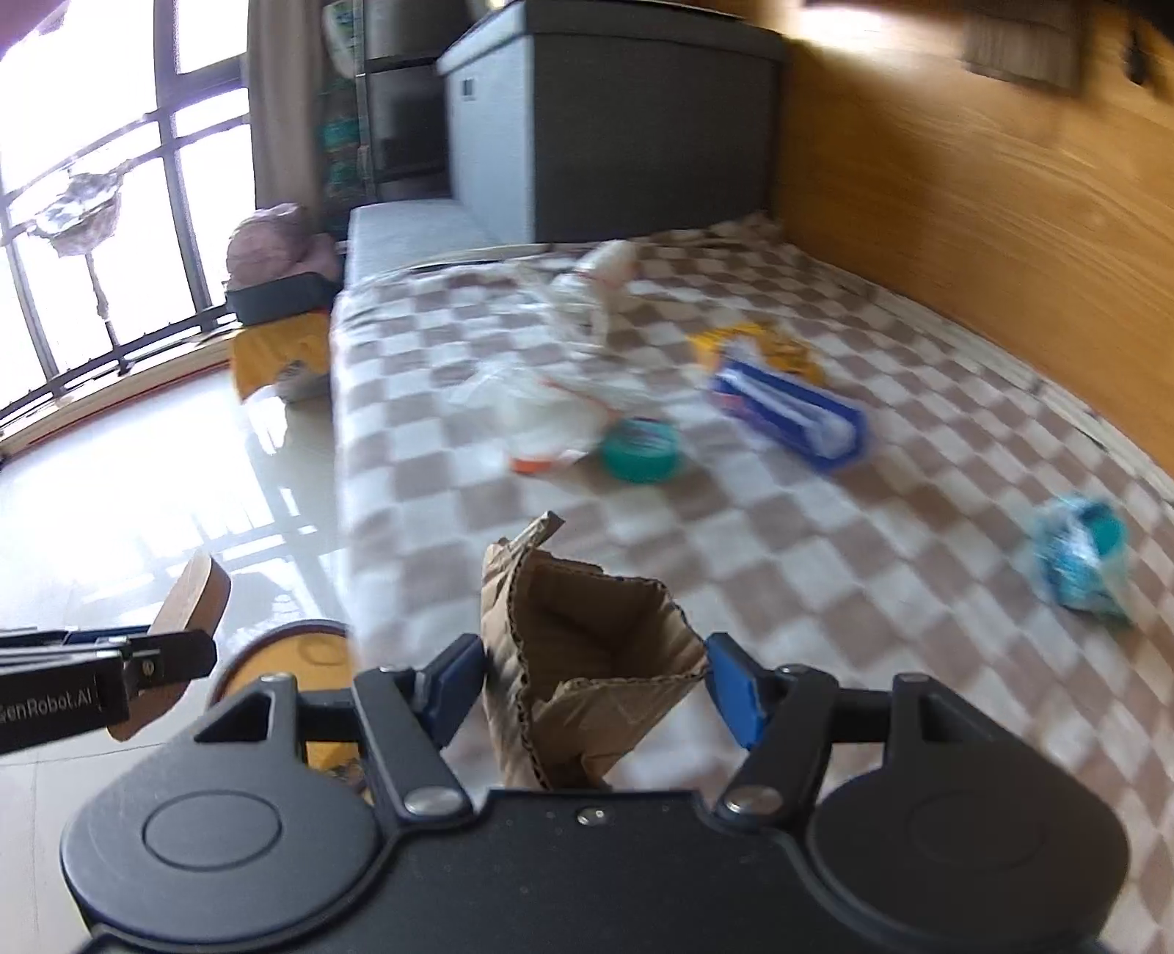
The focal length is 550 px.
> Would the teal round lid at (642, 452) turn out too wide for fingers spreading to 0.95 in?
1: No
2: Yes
2: Yes
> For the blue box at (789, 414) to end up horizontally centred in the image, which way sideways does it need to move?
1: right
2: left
2: left
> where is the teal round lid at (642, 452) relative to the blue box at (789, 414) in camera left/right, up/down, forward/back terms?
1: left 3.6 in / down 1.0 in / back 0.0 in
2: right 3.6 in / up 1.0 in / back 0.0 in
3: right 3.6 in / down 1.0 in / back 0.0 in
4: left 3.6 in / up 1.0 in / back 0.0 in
1: left 3.6 in / down 1.0 in / back 0.0 in
